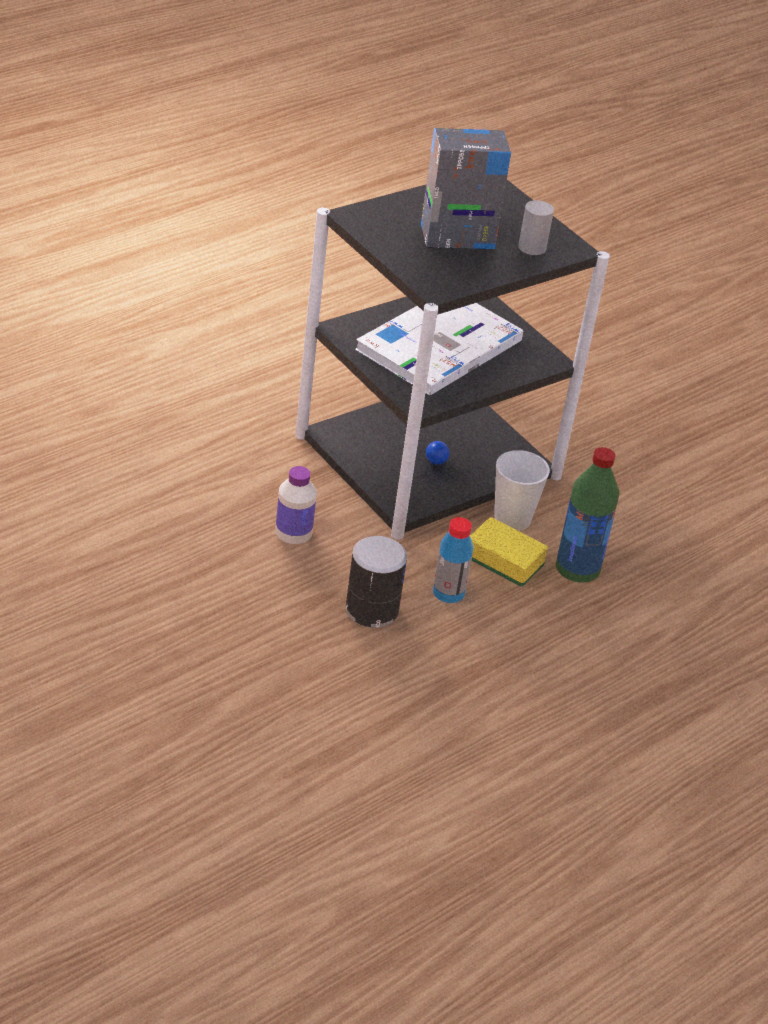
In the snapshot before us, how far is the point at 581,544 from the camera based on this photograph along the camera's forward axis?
2625 millimetres

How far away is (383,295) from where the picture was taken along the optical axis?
3.179 meters

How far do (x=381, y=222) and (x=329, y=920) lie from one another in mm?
980

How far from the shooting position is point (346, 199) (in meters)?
3.407

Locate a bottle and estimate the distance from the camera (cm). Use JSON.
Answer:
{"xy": [589, 520], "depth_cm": 259.5}

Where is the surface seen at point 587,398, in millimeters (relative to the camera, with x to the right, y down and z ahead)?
(330, -184, 3015)

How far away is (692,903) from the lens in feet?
7.372

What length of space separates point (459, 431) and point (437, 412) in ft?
0.960

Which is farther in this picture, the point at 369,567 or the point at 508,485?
the point at 508,485

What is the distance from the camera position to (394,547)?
99.11 inches

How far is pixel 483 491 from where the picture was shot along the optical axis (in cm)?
277.9

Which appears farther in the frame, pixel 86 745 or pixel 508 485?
pixel 508 485

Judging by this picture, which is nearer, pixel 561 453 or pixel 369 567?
pixel 369 567

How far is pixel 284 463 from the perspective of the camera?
2.804 meters

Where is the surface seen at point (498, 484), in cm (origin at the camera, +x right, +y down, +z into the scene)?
(16.6, -4.0, 270.0)

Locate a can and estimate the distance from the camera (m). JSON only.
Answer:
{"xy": [376, 581], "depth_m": 2.492}

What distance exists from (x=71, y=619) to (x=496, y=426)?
0.770 metres

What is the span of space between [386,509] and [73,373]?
1.869ft

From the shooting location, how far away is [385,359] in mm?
2657
